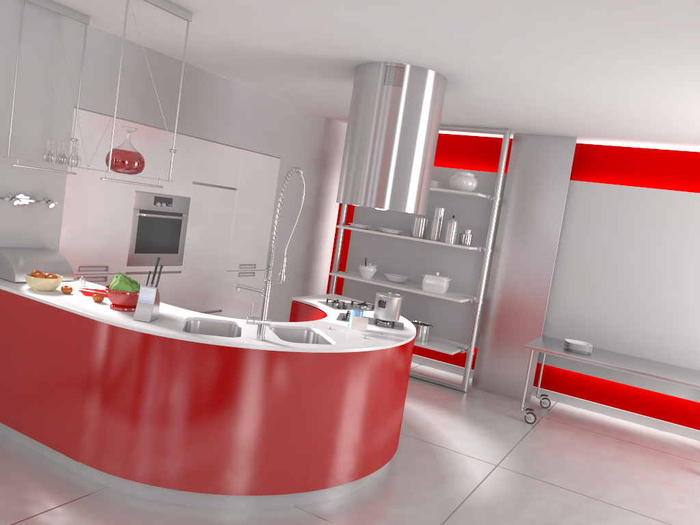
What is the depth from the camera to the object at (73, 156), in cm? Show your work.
Edge pixels: (75, 142), (73, 167)
Physical size parallel to the image plane ≈ 14.9 cm
Size in pixels = √((75 - 73)² + (167 - 142)²) = 25 px
Focal length ≈ 610 px
Distance from the camera = focal length × physical size / size in pixels = 610 × 14.9 / 25 = 363.6 cm
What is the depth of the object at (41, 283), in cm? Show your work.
Edge pixels: (25, 279), (62, 281)
Physical size parallel to the image plane ≈ 21.8 cm
Size in pixels = √((62 - 25)² + (281 - 279)²) = 37 px
Distance from the camera = focal length × physical size / size in pixels = 610 × 21.8 / 37 = 359.4 cm
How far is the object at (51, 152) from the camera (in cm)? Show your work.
Edge pixels: (55, 139), (48, 162)
Physical size parallel to the image plane ≈ 14.0 cm
Size in pixels = √((55 - 48)² + (162 - 139)²) = 24 px
Distance from the camera = focal length × physical size / size in pixels = 610 × 14.0 / 24 = 355.8 cm
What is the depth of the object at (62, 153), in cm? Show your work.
Edge pixels: (64, 141), (61, 165)
Physical size parallel to the image plane ≈ 14.2 cm
Size in pixels = √((64 - 61)² + (165 - 141)²) = 24 px
Distance from the camera = focal length × physical size / size in pixels = 610 × 14.2 / 24 = 360.9 cm
